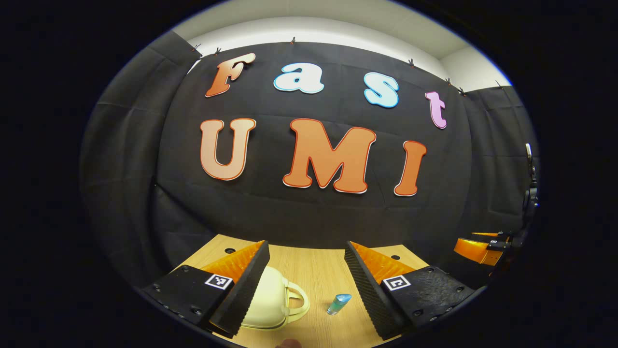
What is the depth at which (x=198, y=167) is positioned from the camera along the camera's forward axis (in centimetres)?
62.5

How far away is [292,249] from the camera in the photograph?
0.748m

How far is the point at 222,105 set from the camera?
546mm

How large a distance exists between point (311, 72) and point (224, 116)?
1.425 feet

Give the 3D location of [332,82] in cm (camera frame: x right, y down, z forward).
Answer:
(10.1, -45.6, 53.7)

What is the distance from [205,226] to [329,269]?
0.725 metres

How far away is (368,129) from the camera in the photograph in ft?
1.910

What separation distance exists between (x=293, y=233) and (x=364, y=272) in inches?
27.09

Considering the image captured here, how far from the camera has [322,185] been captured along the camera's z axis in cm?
64.1

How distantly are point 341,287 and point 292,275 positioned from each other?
21.2 cm

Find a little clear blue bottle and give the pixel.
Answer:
[339,304]

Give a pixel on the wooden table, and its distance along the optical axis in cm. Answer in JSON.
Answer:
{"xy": [314, 270], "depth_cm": 58.0}

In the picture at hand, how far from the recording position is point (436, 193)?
53.0cm

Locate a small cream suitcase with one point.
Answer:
(271, 302)

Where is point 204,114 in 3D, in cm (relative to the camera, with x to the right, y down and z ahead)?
(-49.4, -33.9, 55.5)

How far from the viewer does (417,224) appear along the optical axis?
612 millimetres

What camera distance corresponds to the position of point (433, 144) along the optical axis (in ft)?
1.611
